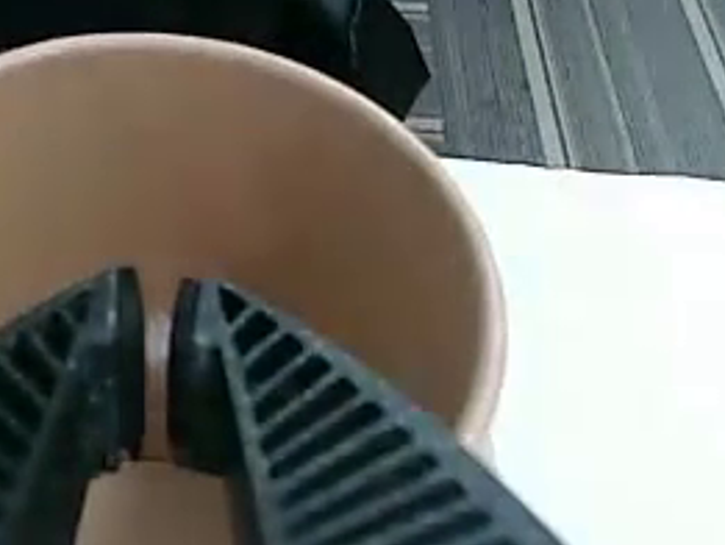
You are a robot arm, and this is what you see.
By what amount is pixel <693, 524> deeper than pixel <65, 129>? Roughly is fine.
About 15 cm

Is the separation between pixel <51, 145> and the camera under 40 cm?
Yes

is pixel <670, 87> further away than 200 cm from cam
No

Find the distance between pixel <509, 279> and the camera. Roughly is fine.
About 36 cm

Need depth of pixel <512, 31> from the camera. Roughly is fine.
About 159 cm

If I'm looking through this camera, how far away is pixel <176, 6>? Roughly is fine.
About 71 cm

